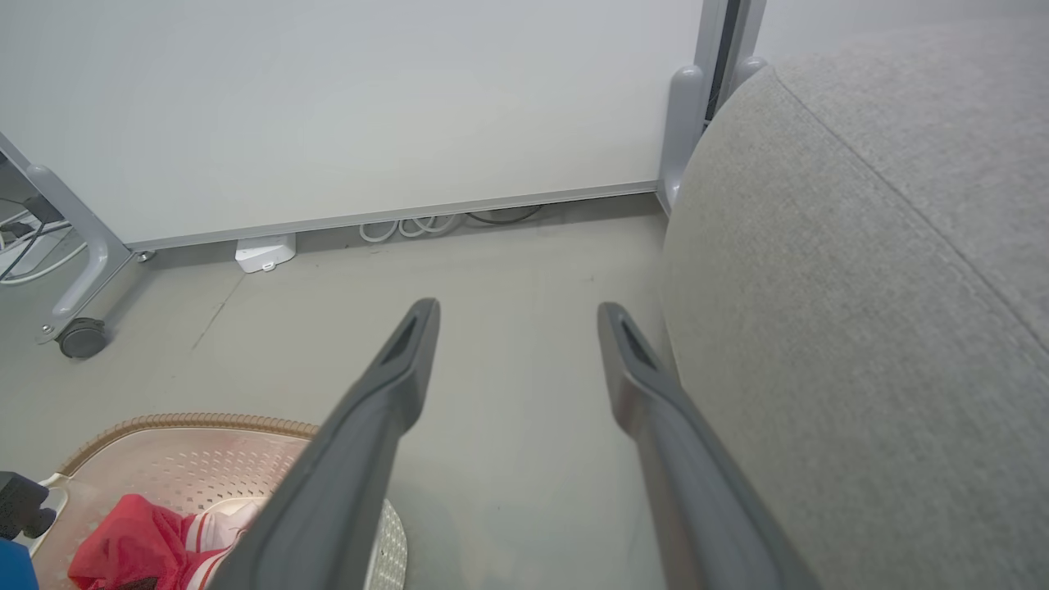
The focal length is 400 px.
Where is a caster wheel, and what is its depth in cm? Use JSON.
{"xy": [81, 338], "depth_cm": 58.8}
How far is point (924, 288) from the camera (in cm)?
13.0
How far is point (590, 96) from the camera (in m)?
0.519
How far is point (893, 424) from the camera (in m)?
0.127
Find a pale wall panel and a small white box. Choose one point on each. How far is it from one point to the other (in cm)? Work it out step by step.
Pale wall panel: at (369, 106), depth ≈ 52.0 cm
Small white box: at (264, 251), depth ≈ 69.3 cm
Offset in the image plane ≈ 30.5 cm
Depth offset = 69.3 - 52.0 = 17.3 cm
Straight-line distance = sqrt(offset in the image plane^2 + depth offset^2) = sqrt(30.5^2 + 17.3^2) = 35.1 cm
